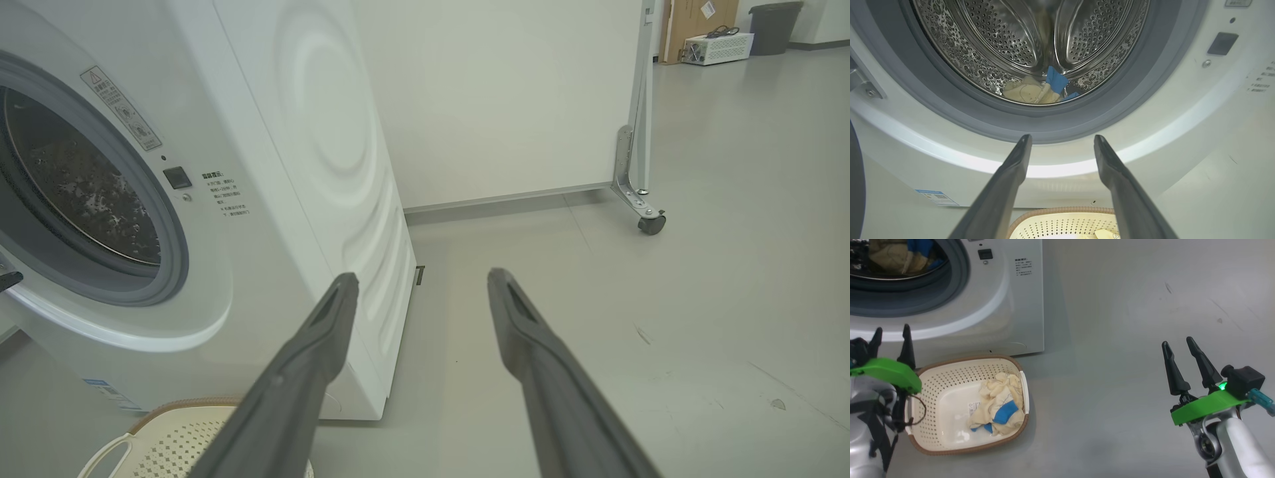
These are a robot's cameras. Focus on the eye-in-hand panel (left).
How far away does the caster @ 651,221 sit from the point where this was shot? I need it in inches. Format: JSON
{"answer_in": 31.4}

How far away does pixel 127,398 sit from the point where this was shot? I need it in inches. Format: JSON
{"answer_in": 23.0}

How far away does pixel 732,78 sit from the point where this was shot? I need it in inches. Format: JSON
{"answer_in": 68.1}

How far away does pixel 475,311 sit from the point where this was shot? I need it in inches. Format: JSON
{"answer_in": 28.5}

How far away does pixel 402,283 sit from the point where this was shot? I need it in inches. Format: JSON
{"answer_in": 28.5}

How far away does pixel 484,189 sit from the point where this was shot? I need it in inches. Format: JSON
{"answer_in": 36.7}

